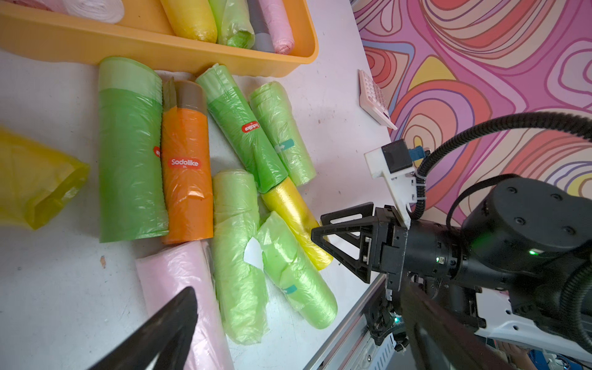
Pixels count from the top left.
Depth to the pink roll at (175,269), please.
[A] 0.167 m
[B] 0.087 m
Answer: A
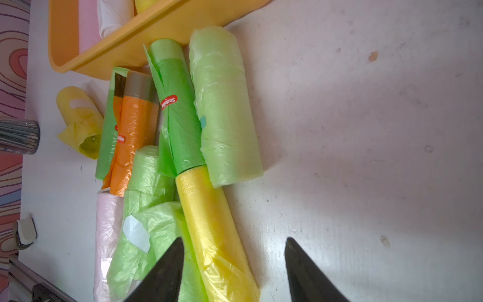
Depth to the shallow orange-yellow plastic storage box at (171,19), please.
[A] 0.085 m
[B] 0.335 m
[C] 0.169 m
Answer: C
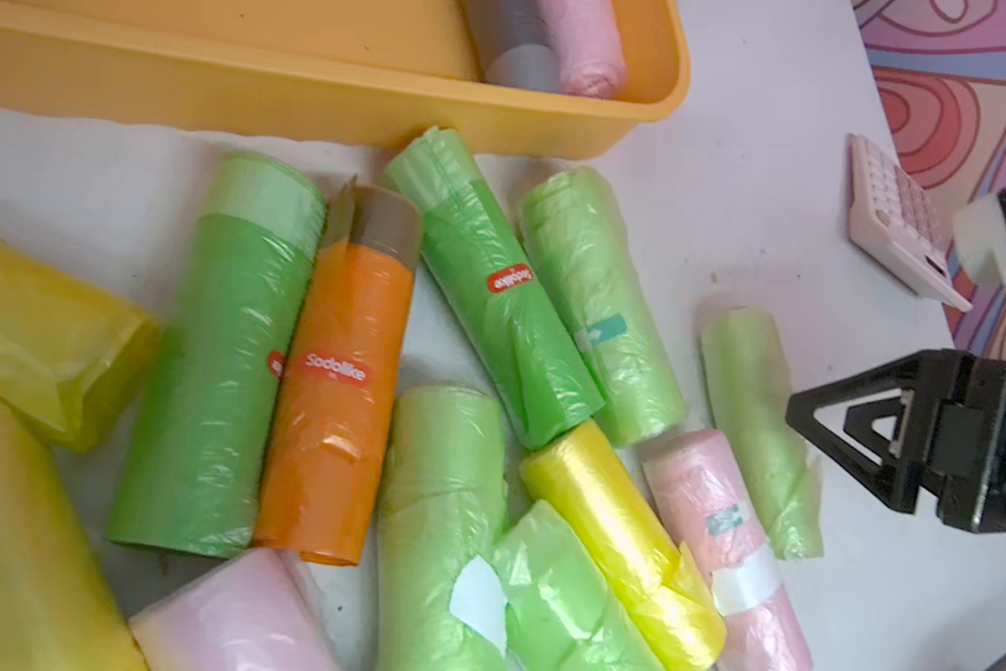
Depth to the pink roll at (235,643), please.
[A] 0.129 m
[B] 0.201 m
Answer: B
